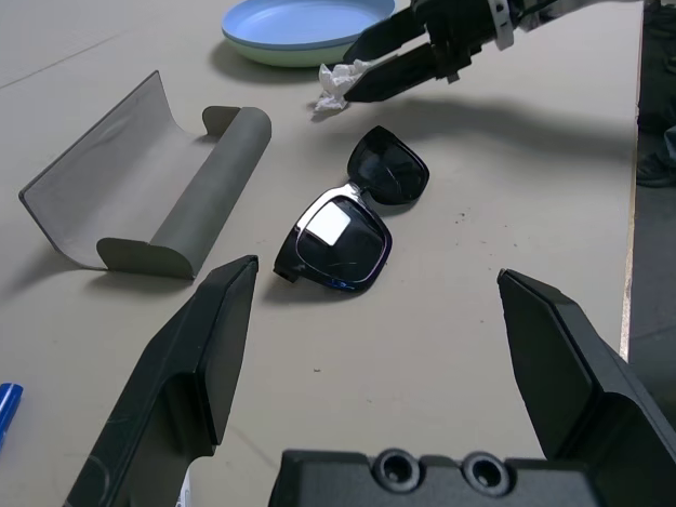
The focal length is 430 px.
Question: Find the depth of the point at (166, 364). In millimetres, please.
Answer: ~80 mm

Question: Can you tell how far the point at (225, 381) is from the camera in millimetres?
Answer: ~96 mm

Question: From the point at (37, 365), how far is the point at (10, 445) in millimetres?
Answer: ~40 mm

